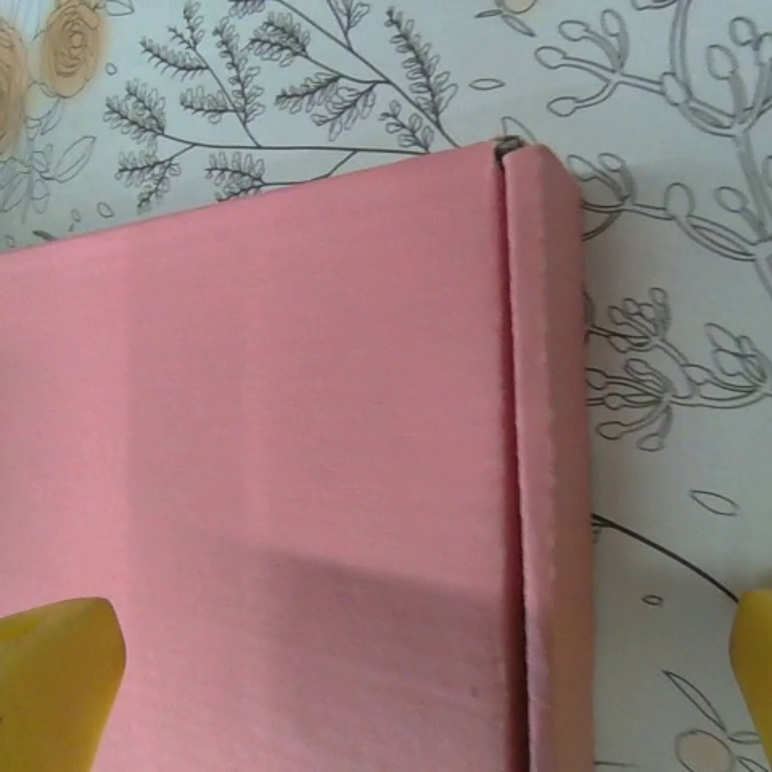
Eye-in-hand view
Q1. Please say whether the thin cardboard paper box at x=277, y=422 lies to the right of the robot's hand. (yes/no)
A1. No

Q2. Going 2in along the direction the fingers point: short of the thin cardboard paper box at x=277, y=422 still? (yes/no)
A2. No

